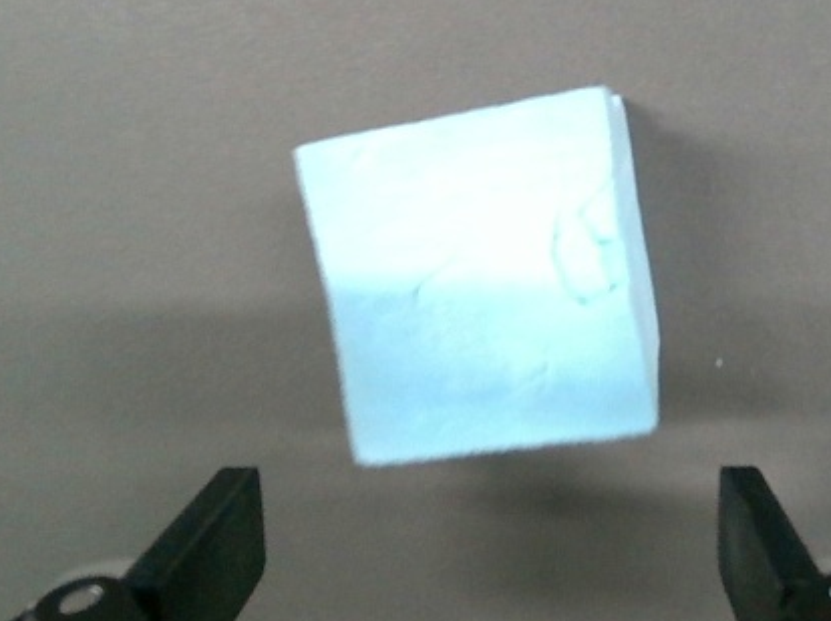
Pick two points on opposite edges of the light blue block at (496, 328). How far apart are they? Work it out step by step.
True span ≈ 6.0 cm
Edges: (456, 115), (519, 447)
Span in the image = √((519 - 456)² + (447 - 115)²) = 338 px
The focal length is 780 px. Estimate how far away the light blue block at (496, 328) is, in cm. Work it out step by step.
Depth = focal length · true span / span in the image = 780 · 6.0 / 338 = 13.8 cm
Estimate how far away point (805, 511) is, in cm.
19.3
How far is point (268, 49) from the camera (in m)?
0.197
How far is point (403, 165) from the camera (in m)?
0.137
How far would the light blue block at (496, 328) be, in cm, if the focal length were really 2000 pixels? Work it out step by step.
Depth = focal length · true span / span in the image = 2000 · 6.0 / 338 = 35.5 cm
